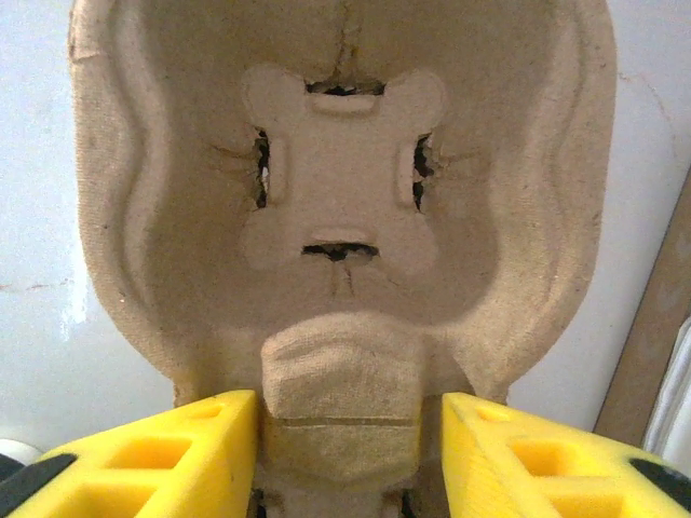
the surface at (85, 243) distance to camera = 80 mm
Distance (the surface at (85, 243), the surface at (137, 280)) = 12 mm
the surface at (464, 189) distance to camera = 104 mm
